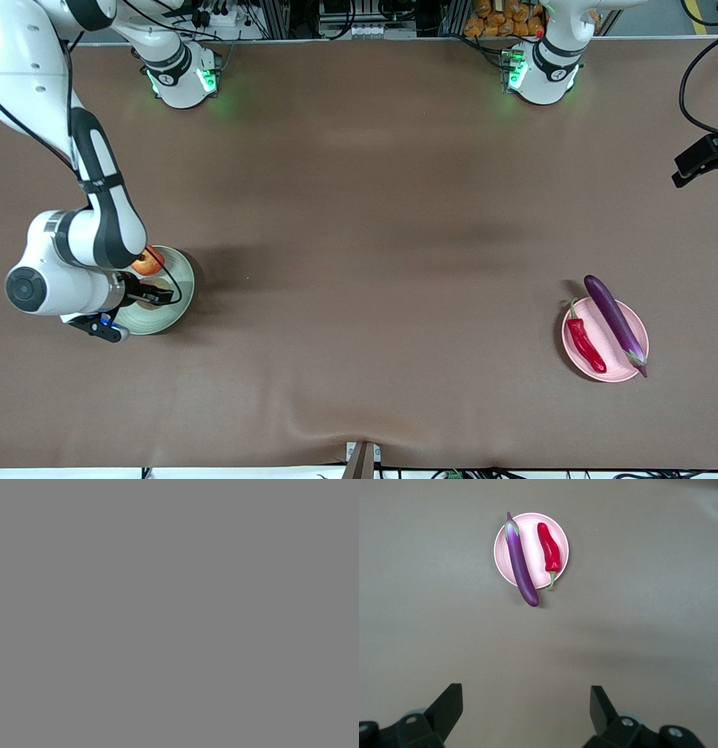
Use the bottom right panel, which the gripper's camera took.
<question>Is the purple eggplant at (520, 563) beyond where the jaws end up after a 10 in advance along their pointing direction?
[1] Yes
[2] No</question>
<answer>1</answer>
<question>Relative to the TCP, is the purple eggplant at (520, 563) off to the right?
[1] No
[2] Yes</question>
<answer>1</answer>
